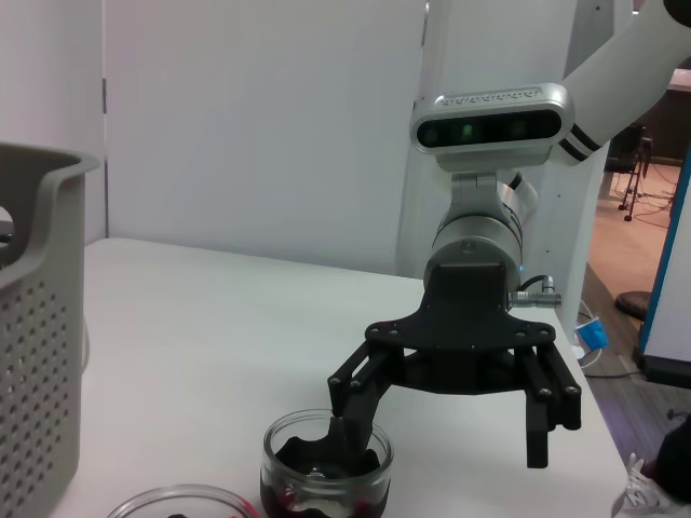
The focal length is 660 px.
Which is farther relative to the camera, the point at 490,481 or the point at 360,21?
the point at 360,21

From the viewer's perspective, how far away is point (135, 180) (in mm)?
889

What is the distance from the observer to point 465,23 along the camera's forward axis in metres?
0.802

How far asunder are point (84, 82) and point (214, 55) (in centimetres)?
16.0

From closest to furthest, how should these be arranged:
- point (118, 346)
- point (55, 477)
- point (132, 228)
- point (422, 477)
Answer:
point (55, 477) < point (422, 477) < point (118, 346) < point (132, 228)

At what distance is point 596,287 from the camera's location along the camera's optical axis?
9.877 ft

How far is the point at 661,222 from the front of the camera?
4.490 m

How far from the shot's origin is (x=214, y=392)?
52.5cm

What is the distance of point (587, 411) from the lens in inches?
21.72

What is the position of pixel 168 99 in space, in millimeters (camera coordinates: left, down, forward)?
(219, -212, 853)

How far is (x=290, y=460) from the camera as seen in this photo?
14.53 inches

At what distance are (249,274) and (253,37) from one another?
296 mm

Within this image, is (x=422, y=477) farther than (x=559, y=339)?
No

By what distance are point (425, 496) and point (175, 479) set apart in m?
0.159

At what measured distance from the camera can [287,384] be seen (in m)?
0.548

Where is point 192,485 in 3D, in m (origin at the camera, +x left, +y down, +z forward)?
(0.091, 0.138, 0.412)

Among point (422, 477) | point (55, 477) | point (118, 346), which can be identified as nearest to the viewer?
point (55, 477)

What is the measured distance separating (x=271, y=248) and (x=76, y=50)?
339mm

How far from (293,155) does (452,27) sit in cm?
25.4

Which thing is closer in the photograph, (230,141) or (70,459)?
(70,459)

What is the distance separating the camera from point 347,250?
89.4cm

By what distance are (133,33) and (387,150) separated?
0.351 m

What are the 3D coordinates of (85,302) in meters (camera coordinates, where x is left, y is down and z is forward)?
(0.260, 0.040, 0.680)
